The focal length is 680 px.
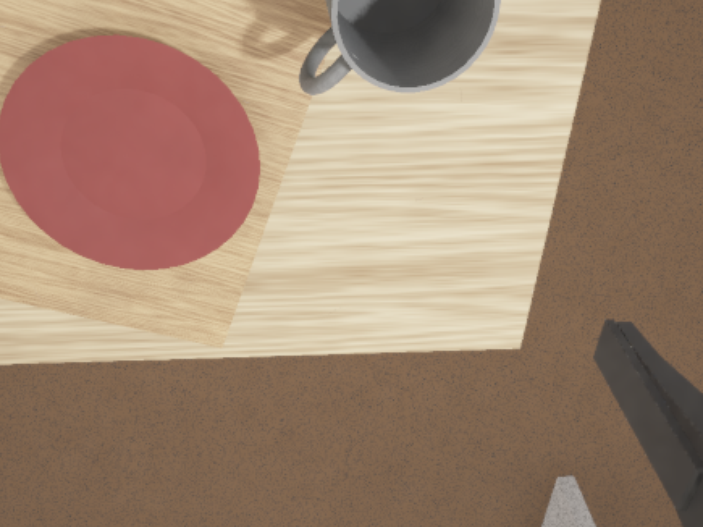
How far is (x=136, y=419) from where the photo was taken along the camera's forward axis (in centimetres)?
180.8

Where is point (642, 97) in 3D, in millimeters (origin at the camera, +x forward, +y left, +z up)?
(1417, -581, 333)

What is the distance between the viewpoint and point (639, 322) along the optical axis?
1.767 metres

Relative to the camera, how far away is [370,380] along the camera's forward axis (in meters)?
1.801

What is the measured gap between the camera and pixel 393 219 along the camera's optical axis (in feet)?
1.784

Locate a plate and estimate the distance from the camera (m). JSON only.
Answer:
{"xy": [128, 152], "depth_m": 0.484}

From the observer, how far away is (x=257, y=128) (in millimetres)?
488

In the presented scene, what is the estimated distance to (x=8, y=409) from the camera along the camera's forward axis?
1.747 meters

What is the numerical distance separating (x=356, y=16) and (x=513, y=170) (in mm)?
170

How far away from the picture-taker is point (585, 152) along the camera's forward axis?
1.476m

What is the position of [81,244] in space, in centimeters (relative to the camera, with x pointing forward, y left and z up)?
(51.2, 20.7, 1.4)

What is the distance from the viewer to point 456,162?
0.521 meters
